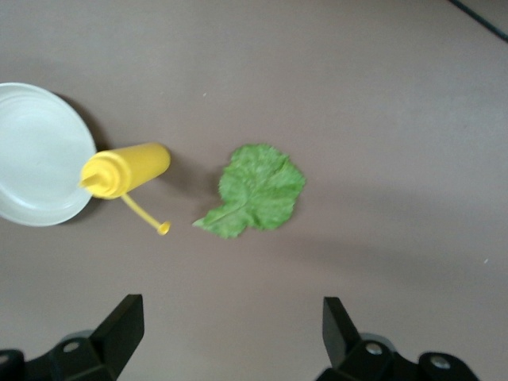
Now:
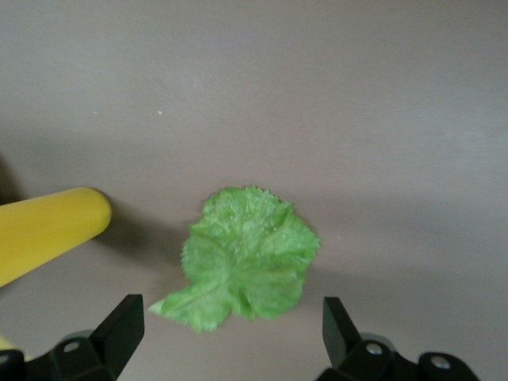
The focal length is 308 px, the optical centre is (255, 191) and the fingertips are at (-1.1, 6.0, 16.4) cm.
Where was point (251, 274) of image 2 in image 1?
[260, 200]
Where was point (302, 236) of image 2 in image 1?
[294, 175]
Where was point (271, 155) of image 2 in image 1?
[276, 123]
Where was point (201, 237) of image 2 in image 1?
[230, 175]
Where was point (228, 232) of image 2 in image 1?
[246, 173]
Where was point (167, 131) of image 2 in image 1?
[209, 106]
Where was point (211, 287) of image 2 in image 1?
[235, 208]
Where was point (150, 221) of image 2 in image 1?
[196, 166]
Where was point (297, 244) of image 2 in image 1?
[290, 181]
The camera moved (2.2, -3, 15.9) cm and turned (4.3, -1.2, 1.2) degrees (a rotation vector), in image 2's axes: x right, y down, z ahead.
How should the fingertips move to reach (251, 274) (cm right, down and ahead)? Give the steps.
Same point in image 1: (260, 200)
Lens distortion: small
Corrected for the turn = (260, 200) rotated by (-4.3, 1.2, -1.2) degrees = (267, 223)
Parallax in y = 223 - 274 = -51 px
Pixels from centre = 223 - 191 = 32 px
Depth = (focal length × move down - pixels from centre × move ahead) / parallax = (308 × (-3) - 32 × 15.9) / (-51) = (-924 - 508.8) / (-51) = -1432.8 / (-51) = 28.1 cm
Right of the camera = (x - centre x) × depth / focal length = (251 - 255) × 28.1 / 308 = -0.4 cm
Down from the camera = (y - centre y) × depth / focal length = (274 - 191) × 28.1 / 308 = 7.6 cm
From the fingertips = (right, down, depth) - fingertips = (-0.4, 7.6, 28.1) - (-1.1, 6.0, 16.4) = (0.7, 1.6, 11.7) cm
Between the fingers? no
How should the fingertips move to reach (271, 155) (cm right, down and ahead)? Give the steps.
Same point in image 1: (276, 123)
Lens distortion: small
Corrected for the turn = (276, 123) rotated by (-4.3, 1.2, -1.2) degrees = (281, 146)
Parallax in x = 281 - 271 = 10 px
Pixels from centre = 281 - 255 = 26 px
Depth = (focal length × move right - pixels from centre × move ahead) / parallax = (308 × 2.2 - 26 × 15.9) / 10 = (677.6 - 413.4) / 10 = 264.2 / 10 = 26.4 cm
Right of the camera = (x - centre x) × depth / focal length = (271 - 255) × 26.4 / 308 = 1.4 cm
Down from the camera = (y - centre y) × depth / focal length = (155 - 191) × 26.4 / 308 = -3.1 cm
From the fingertips = (right, down, depth) - fingertips = (1.4, -3.1, 26.4) - (-1.1, 6.0, 16.4) = (2.5, -9.1, 10.0) cm
Between the fingers? no
